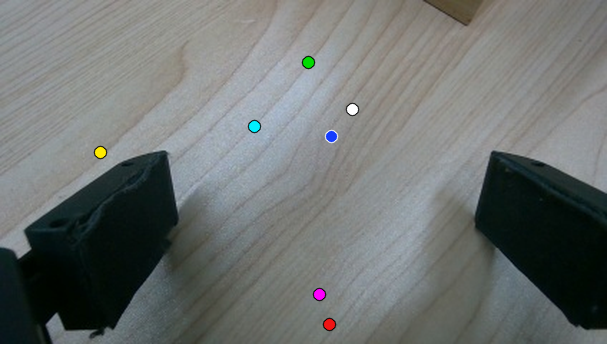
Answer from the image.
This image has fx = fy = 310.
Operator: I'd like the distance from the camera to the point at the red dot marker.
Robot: 0.084 m
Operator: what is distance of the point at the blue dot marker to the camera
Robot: 0.106 m
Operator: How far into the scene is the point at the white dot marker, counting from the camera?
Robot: 0.111 m
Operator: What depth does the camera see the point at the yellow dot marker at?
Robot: 0.104 m
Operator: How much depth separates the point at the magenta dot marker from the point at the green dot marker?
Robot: 0.031 m
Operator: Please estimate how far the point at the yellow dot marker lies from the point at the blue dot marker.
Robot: 0.078 m
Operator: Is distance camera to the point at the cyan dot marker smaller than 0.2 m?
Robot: yes
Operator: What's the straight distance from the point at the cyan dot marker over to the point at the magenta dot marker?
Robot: 0.058 m
